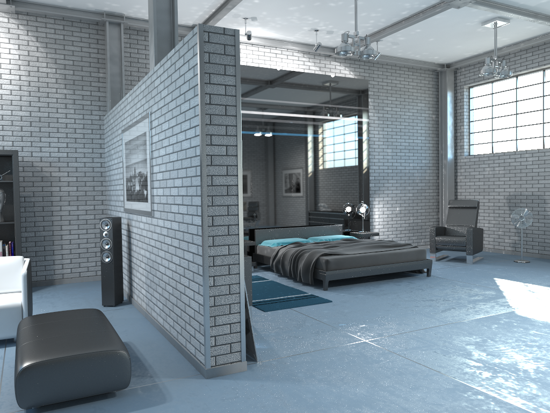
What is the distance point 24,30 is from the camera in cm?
678

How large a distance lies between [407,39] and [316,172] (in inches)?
114

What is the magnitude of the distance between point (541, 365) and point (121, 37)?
6681 mm

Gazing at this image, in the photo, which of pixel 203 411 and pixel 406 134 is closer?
pixel 203 411

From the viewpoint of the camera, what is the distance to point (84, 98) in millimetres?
7167

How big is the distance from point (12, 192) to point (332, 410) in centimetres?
559

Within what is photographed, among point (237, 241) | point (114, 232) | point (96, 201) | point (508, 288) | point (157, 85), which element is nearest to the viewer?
point (237, 241)

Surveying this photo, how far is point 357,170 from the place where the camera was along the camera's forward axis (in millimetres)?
9373

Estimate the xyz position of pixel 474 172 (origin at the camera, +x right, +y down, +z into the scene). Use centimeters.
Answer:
(421, -72, 1004)

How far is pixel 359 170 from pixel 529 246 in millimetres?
3498

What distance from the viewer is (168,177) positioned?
413 centimetres

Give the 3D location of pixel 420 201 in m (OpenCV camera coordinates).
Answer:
(3.18, -0.11, 10.38)

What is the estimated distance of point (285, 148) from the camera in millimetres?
8614

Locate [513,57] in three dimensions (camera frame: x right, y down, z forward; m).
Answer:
(4.59, -2.87, 9.17)

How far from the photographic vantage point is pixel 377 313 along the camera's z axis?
16.8ft

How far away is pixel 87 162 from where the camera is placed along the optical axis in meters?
7.21

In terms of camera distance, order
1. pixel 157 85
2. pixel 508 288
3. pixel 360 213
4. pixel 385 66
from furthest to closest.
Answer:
pixel 385 66 > pixel 360 213 > pixel 508 288 > pixel 157 85

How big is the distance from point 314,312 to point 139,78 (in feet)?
15.5

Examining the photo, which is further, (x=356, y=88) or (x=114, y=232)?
(x=356, y=88)

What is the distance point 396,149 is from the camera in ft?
32.9

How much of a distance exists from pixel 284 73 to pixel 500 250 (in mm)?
5520

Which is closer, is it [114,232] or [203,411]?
[203,411]

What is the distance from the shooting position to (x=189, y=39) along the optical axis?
352cm
